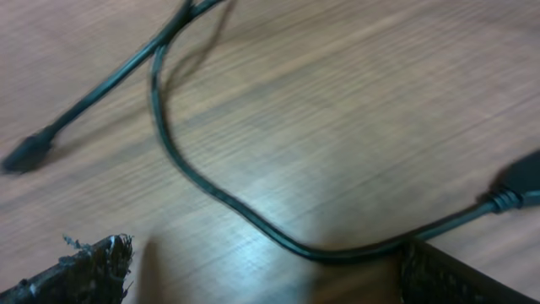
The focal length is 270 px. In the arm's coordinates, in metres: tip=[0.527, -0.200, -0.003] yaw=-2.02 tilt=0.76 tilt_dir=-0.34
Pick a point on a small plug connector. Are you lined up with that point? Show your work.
Small plug connector: pixel (27, 156)
Going straight down, the gripper lands at: (269, 250)
Gap right in the image ≈ -0.115 m
Gap up in the image ≈ 0.041 m
Image right, in the arm's axes = (cos(yaw), sin(yaw)) = (cos(-2.02), sin(-2.02)) = (-0.434, -0.901)
Image up, in the arm's axes = (-sin(yaw), cos(yaw)) = (0.901, -0.434)
Move = gap right × image right + gap up × image up = -0.115 × (-0.434, -0.901) + 0.041 × (0.901, -0.434) = (0.087, 0.086) m
Goal = tip + move = (0.527, -0.200) + (0.087, 0.086) = (0.614, -0.114) m
Length of the move = √(0.087² + 0.086²) = 0.122 m
Lined up (within 0.02 m)? 0.122 ≥ 0.02, so no
